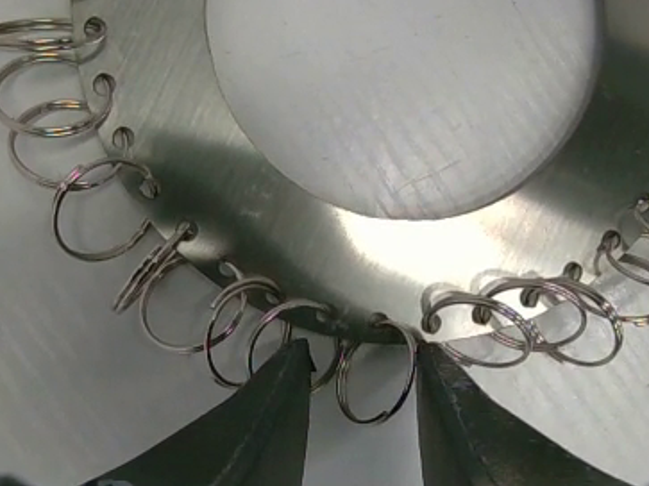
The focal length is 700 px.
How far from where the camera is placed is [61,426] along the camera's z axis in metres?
0.150

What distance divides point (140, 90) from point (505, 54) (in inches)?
3.11

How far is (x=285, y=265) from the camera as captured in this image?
0.152m

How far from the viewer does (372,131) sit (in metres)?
0.153

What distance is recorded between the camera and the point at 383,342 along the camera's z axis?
0.153 m

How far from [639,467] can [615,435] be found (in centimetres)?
1.0

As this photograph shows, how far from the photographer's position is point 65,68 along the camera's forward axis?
0.150 metres

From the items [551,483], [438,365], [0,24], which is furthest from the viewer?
[0,24]

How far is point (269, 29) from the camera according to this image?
0.152m

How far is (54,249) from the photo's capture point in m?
0.150

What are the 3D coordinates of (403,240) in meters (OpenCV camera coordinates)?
(0.017, -0.001, 0.154)

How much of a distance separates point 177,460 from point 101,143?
0.085 m

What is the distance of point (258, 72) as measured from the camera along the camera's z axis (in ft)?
0.497

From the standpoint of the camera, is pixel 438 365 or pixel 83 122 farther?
pixel 83 122

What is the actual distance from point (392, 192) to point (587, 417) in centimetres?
6.9

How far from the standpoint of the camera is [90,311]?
150 millimetres

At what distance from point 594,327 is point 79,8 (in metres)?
0.131

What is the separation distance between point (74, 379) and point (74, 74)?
6.4 centimetres

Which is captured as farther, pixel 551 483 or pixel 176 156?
pixel 176 156

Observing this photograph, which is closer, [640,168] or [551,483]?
[551,483]

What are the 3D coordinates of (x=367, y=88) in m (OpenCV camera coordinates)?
(0.009, -0.033, 0.153)

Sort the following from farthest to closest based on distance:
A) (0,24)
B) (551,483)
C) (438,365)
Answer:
(0,24) > (438,365) > (551,483)

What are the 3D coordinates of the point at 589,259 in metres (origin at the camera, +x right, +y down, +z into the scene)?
(0.060, 0.004, 0.156)
